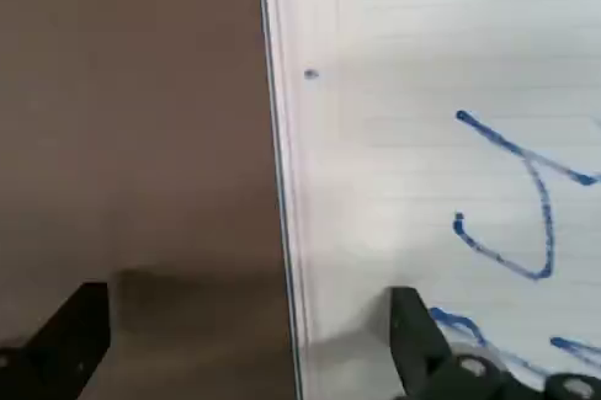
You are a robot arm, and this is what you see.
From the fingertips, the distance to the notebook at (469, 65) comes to 0.10 metres.
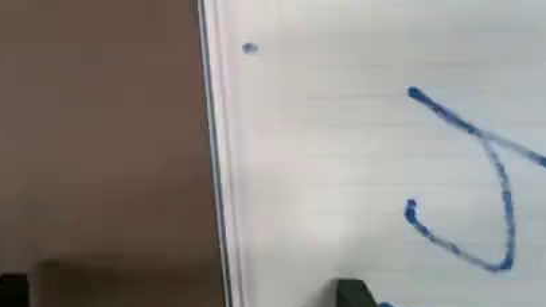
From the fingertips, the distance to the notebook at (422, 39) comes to 0.10 metres.
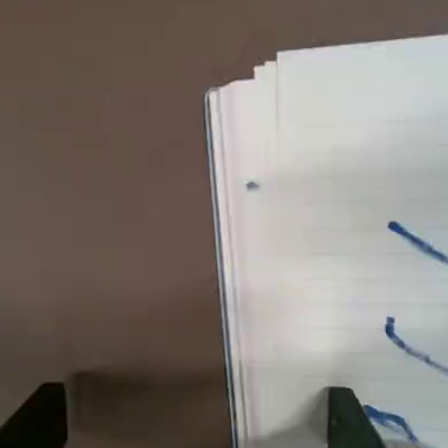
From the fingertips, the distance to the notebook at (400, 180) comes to 0.10 metres.
